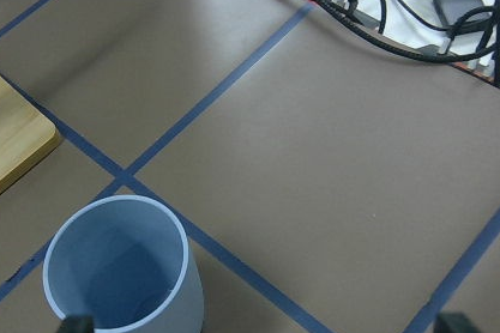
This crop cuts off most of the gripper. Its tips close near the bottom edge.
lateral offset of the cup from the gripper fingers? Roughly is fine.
8 centimeters left

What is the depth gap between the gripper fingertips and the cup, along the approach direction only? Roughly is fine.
~19 centimeters

